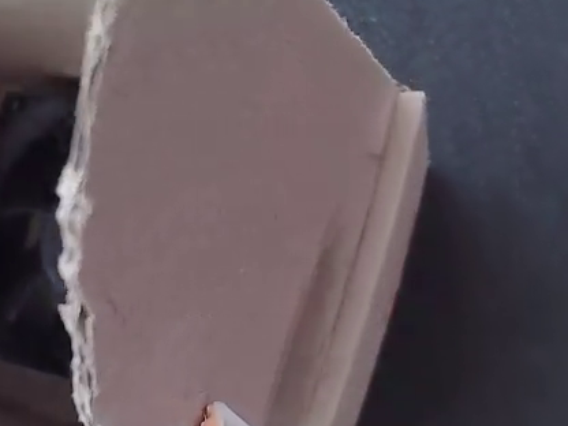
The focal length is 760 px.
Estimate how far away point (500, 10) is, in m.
0.219
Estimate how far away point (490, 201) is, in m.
0.222
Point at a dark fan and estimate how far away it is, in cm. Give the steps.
Pixel: (17, 291)
Edge pixels: (17, 364), (22, 92)
Apparent span = sqrt((22 - 17)**2 + (364 - 92)**2) = 272 px
Physical span ~ 10.2 cm
Depth = focal length * physical span / apparent span = 760 * 10.2 / 272 = 28.5 cm
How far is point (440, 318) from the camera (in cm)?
22.8
